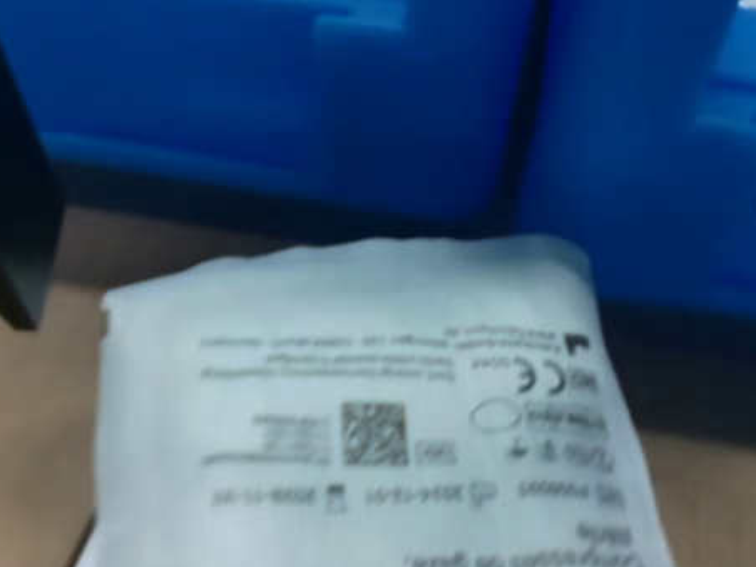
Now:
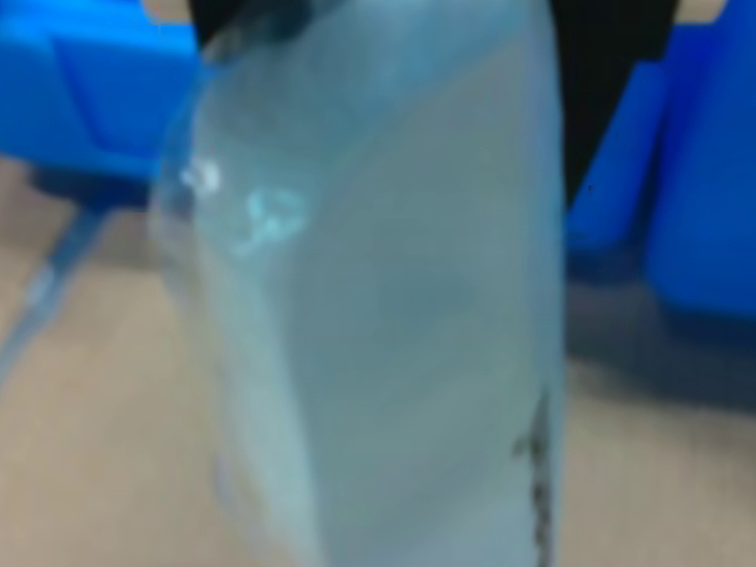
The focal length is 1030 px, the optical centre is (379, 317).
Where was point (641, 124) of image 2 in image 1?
[490, 35]
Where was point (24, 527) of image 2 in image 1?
out of view
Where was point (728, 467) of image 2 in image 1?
hidden
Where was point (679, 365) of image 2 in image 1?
hidden
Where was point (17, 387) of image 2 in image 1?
out of view
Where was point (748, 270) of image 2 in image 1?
[635, 237]
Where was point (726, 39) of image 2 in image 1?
out of view
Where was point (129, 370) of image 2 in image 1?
out of view
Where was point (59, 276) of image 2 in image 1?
out of view
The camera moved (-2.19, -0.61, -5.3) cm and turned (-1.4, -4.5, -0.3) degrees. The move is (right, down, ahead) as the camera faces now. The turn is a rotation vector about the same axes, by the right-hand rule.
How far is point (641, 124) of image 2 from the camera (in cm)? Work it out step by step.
Match in image 1: (490, 35)
Lens distortion: small
With the camera's turn undone = (490, 35) rotated by (1.4, 4.5, 0.3) degrees = (575, 5)
Parallax in y = 5 − 124 = -119 px
Pixels from centre = 5 − 317 = -312 px
Depth = (focal length × move down − pixels from centre × move ahead) ÷ parallax = (1030 × (-0.61) − (-312) × (-5.3)) ÷ (-119) = (-628.3 − 1653.6) ÷ (-119) = -2281.9 ÷ (-119) = 19.2 cm
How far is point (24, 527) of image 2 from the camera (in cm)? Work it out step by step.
Match in image 1: out of view, so can't triangulate
Estimated depth ≈ 19.8 cm
